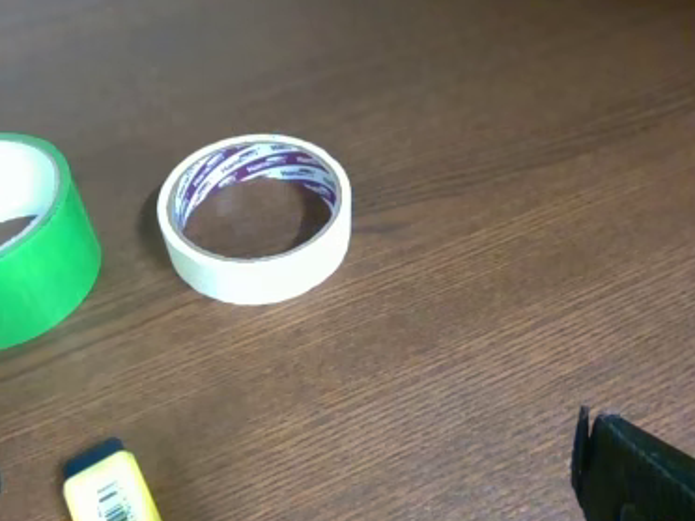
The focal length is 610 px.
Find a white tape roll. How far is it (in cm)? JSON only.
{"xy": [273, 279], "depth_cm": 26.1}
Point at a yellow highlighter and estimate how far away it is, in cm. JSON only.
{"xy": [111, 503], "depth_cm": 20.0}
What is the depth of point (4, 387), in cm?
25.1
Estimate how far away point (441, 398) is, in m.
0.23
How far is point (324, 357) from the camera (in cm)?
25.1
